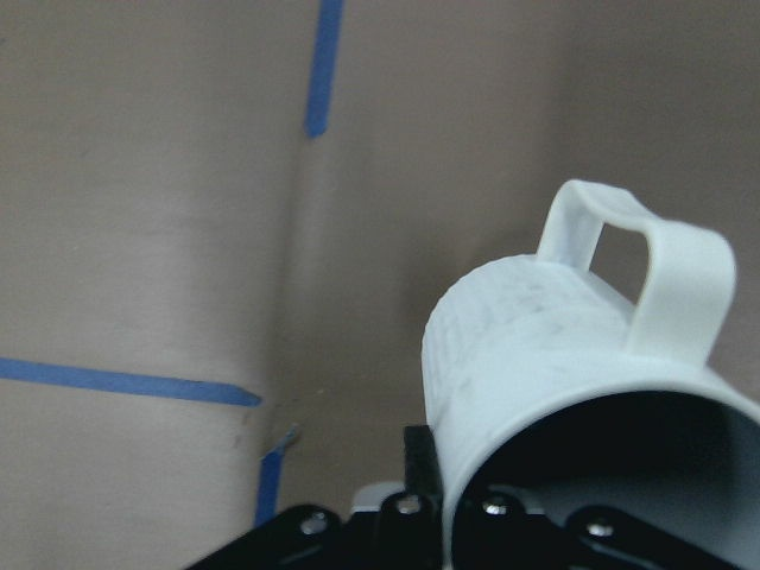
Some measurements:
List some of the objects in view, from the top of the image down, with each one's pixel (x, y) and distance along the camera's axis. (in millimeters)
blue tape strip: [321, 109], 240 mm
blue tape strip: [16, 369], 256 mm
blue tape strip: [271, 466], 267 mm

